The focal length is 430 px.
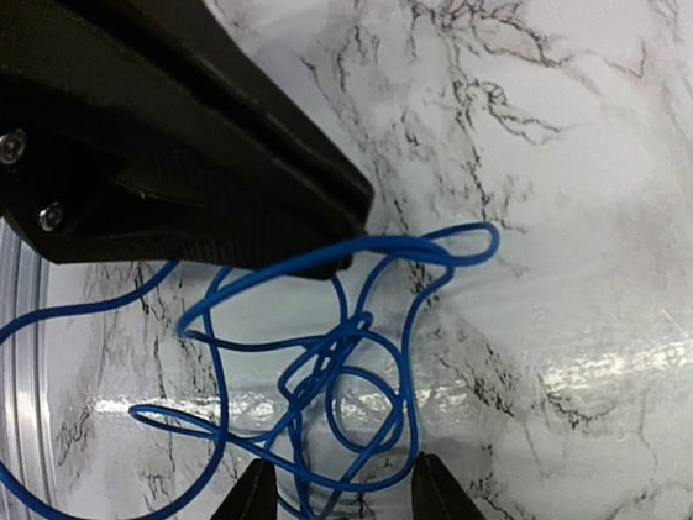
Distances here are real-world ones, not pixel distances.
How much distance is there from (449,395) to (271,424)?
0.172 feet

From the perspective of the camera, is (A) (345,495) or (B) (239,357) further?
(B) (239,357)

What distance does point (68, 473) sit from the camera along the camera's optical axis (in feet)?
0.479

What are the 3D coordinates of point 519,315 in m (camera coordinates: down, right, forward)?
(0.014, 0.044, 0.101)

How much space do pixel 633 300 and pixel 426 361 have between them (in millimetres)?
57

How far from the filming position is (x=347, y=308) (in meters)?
0.118

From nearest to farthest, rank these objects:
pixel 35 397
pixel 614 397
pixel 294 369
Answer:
pixel 614 397
pixel 294 369
pixel 35 397

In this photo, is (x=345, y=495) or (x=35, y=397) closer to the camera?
(x=345, y=495)

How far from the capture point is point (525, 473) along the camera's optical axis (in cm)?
9.2

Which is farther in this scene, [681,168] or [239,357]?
[239,357]

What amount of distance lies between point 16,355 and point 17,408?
29mm

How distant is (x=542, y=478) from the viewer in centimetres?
9.0

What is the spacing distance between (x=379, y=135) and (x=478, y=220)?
0.133 feet

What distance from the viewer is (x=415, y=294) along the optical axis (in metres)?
0.112

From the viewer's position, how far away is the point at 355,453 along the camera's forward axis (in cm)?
10.8

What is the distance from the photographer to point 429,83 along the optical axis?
124mm

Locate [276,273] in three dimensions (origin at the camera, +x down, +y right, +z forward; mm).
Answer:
(2, -12, 69)

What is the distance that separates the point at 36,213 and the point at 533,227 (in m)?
0.119

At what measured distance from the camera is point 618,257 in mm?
95

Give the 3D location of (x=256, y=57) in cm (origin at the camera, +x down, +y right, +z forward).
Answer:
(-8.0, -3.5, 15.3)

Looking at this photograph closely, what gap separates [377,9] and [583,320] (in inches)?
4.92

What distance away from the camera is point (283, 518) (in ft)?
0.361

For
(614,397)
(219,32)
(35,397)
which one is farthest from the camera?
(35,397)
